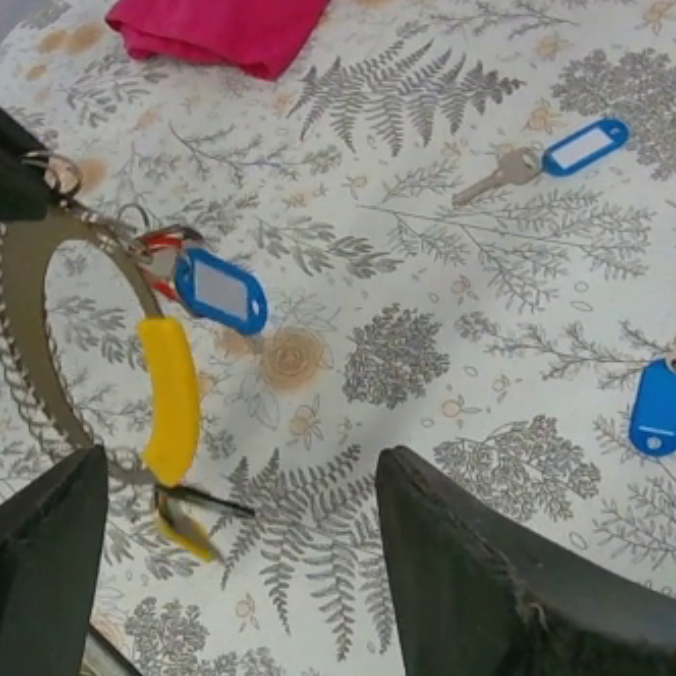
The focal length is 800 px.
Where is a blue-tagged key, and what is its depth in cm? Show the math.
Location: (599, 139)
Endpoints: (544, 170), (624, 124)
Span in the image = √((624 - 544)² + (170 - 124)²) = 92 px
True span ≈ 5.0 cm
Depth = focal length × true span / span in the image = 800 × 5.0 / 92 = 43.5 cm
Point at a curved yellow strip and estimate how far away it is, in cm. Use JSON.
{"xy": [174, 436], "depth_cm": 25.6}
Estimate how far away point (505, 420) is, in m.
0.386
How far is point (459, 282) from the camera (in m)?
0.434
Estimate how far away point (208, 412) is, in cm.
46.0
